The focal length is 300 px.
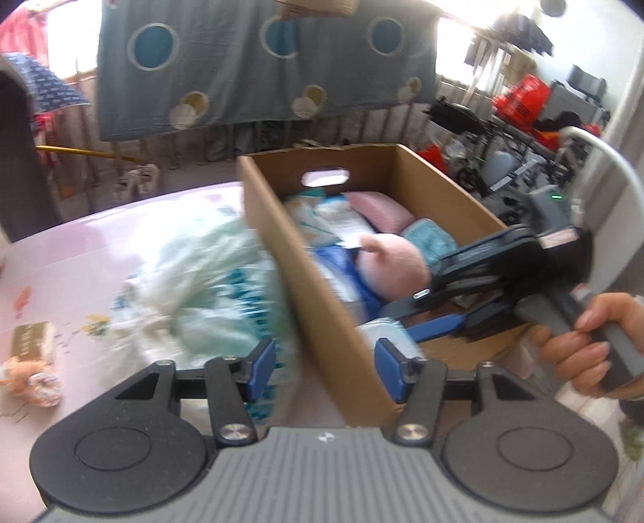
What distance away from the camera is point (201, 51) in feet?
3.038

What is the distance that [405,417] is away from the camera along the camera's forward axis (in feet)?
0.215

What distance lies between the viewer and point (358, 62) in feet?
3.936

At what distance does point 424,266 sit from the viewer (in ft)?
1.175

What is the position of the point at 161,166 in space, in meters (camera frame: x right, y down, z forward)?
(-0.857, -0.556, 1.310)

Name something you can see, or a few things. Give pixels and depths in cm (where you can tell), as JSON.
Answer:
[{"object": "small soft toy", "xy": [31, 378]}, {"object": "pale plastic bag", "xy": [201, 290], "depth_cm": 26.4}, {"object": "table", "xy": [81, 265], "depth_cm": 36.0}]

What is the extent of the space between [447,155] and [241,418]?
1.866 meters

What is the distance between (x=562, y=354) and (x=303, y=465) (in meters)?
0.214

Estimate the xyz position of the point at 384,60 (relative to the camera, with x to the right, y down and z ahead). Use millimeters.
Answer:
(294, -1088, 1216)

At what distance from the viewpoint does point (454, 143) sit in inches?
63.40

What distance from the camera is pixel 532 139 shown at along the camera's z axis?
109.3cm

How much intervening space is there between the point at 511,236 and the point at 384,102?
1542 mm

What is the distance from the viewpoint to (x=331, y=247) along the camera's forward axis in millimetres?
388

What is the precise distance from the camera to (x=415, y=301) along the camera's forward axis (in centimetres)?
22.8

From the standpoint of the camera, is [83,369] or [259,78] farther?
[259,78]

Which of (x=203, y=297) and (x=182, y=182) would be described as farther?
(x=182, y=182)

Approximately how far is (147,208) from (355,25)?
1.280 m

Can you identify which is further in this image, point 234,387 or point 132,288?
point 132,288
